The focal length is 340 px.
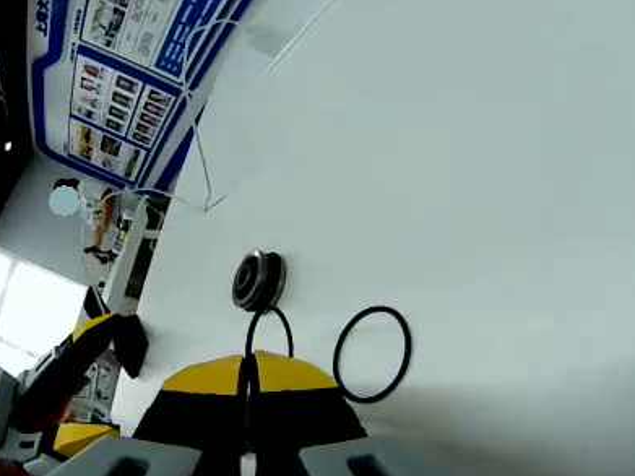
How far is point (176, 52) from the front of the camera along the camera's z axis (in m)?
2.180

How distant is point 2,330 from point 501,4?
4.465 m

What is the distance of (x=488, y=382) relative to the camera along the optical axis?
95mm

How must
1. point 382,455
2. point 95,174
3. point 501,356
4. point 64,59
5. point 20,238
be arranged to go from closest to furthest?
point 382,455
point 501,356
point 64,59
point 20,238
point 95,174

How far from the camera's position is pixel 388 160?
0.584 feet

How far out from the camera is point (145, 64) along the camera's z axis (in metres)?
2.254

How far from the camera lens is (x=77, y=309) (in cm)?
317.1

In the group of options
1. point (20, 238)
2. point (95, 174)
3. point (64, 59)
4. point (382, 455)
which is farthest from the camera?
point (95, 174)

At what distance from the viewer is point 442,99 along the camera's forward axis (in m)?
0.156

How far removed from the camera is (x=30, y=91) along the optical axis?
2358mm

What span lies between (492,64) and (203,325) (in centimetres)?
31.2

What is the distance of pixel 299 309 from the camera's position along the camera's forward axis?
0.198 metres

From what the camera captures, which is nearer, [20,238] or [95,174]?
[20,238]

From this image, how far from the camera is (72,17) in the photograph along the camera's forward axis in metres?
1.728

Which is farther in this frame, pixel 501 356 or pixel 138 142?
pixel 138 142

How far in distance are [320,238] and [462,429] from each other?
13.9 cm

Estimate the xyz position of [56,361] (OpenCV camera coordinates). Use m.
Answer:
(-0.193, 0.105, 0.198)

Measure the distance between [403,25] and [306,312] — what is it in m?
0.202

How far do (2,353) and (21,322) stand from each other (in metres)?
0.476

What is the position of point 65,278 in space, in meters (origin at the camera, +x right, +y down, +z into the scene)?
(-2.848, 0.570, 3.184)

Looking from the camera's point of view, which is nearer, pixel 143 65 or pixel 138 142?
pixel 143 65

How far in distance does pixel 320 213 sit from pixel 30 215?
175.48 inches

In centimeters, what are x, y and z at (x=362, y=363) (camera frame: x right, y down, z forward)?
(2.1, 5.5, 14.3)
